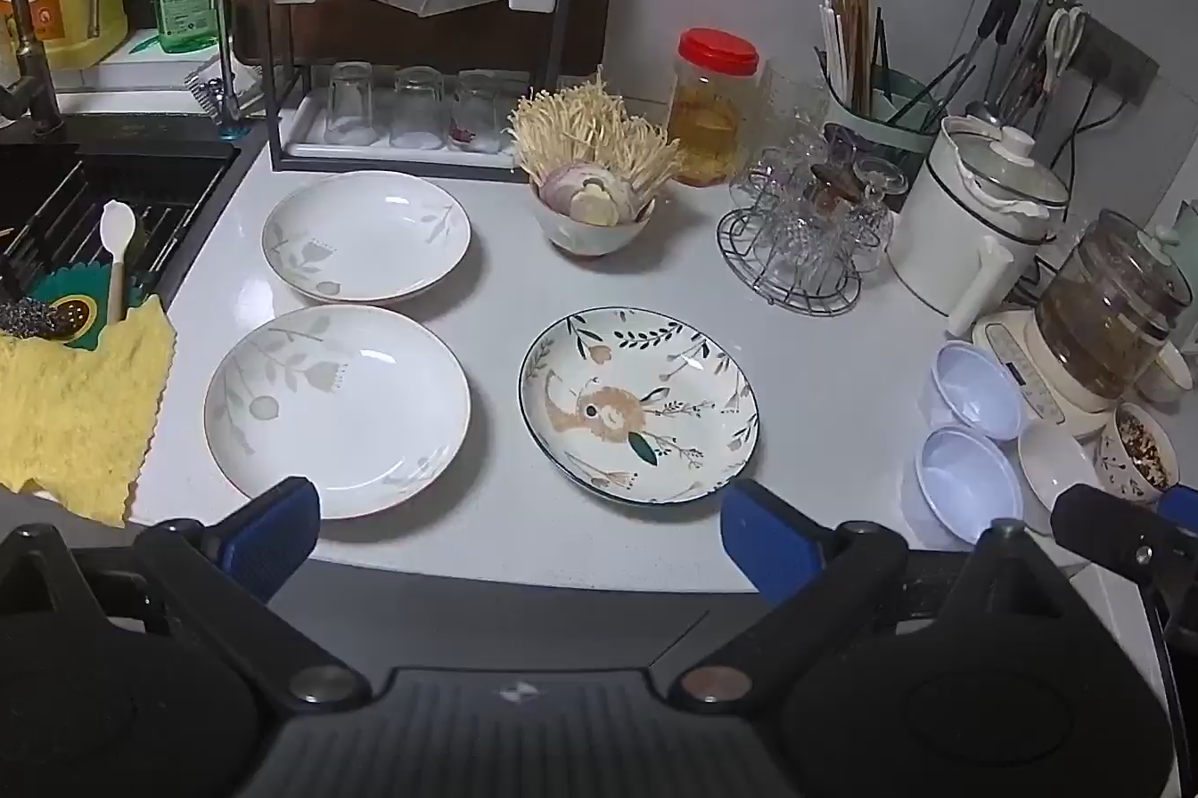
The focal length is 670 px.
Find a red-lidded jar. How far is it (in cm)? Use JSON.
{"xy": [713, 91], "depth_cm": 68.1}
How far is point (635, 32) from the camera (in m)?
0.720
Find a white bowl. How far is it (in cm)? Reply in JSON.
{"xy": [966, 385], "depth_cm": 56.2}
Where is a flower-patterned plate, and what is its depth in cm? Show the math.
Position in the image: (639, 404)
Edges: (529, 352), (748, 461)
Apparent span = √((748 - 529)² + (461 - 352)²) = 245 px
Actual span ≈ 18.2 cm
Depth = focal length × actual span / apparent span = 670 × 18.2 / 245 = 49.8 cm
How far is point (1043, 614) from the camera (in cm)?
6.5
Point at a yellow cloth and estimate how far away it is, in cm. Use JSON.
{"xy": [55, 417], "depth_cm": 41.7}
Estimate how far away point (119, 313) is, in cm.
59.1
